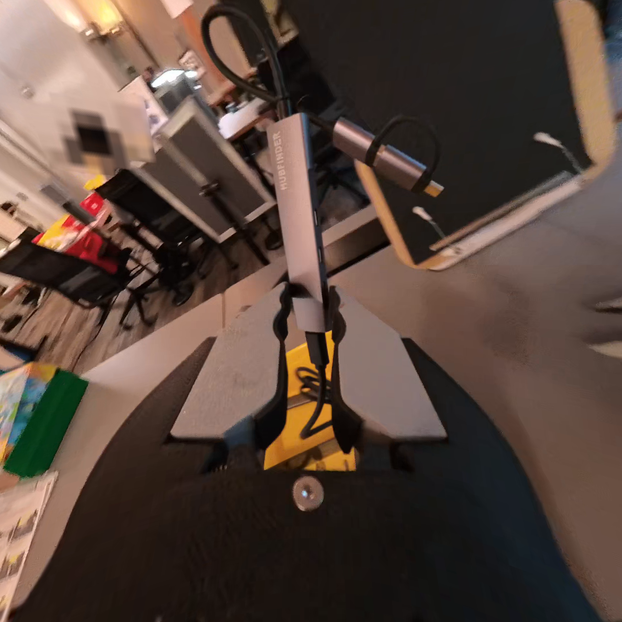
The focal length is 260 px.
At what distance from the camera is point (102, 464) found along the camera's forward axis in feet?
0.190

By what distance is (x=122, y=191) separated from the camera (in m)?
1.699

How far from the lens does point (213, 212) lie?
778mm

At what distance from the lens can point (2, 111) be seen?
4.531 metres

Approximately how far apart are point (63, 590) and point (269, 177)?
3345 millimetres

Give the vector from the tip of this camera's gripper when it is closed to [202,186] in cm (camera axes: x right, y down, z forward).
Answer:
(-28.5, -31.2, 53.5)

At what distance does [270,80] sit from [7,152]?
21.659 ft

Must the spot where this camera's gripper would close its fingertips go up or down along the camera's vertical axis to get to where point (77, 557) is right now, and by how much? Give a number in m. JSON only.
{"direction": "down", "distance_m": 0.058}

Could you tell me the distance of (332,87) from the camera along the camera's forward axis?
0.362m

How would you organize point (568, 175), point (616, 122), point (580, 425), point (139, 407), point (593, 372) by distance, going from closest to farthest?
1. point (139, 407)
2. point (580, 425)
3. point (593, 372)
4. point (568, 175)
5. point (616, 122)

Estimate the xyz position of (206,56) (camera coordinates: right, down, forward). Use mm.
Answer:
(-1444, -3514, 3608)

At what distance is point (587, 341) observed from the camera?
0.351 m

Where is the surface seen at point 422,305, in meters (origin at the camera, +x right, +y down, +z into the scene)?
(0.208, -0.010, 0.487)

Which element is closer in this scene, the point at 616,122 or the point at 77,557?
the point at 77,557

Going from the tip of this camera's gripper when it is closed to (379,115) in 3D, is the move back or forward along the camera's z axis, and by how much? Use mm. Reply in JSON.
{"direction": "forward", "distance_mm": 215}

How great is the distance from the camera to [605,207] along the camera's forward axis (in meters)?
0.434

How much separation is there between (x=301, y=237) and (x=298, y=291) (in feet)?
0.092

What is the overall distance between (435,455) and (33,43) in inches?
295.75

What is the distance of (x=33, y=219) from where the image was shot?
485.7 centimetres

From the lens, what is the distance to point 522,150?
1.244 ft

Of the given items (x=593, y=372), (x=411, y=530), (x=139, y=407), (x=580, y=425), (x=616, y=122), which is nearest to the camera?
(x=411, y=530)

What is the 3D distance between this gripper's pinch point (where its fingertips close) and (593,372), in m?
0.413

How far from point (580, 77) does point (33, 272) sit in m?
2.826

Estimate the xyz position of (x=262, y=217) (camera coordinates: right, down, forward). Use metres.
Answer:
(-0.456, -0.887, 2.476)

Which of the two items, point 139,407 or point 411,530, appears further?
point 139,407

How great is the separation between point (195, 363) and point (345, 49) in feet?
1.526

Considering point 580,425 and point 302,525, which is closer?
point 302,525
